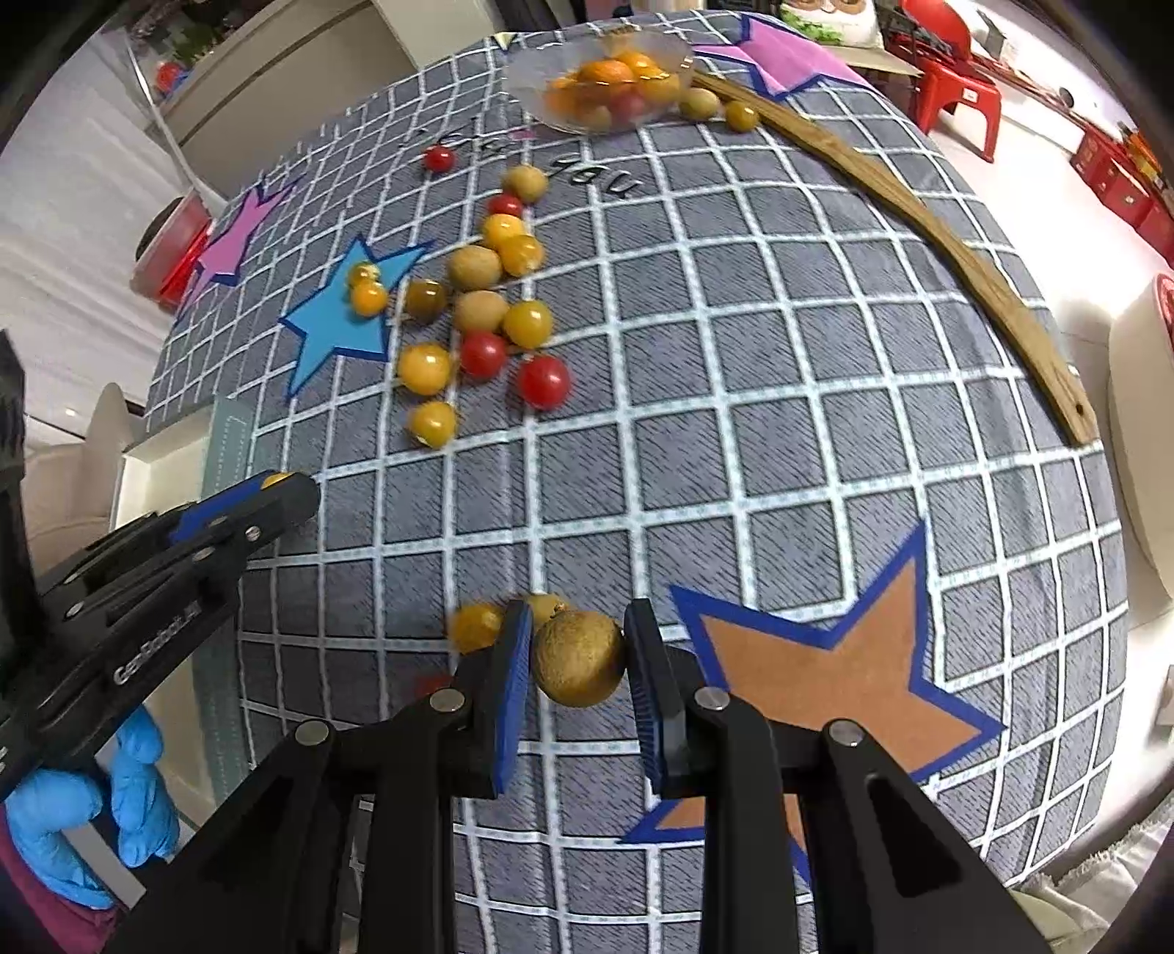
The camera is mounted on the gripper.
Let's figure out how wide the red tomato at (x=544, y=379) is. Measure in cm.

2.1 cm.

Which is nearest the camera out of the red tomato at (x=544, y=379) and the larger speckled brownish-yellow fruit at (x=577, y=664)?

The larger speckled brownish-yellow fruit.

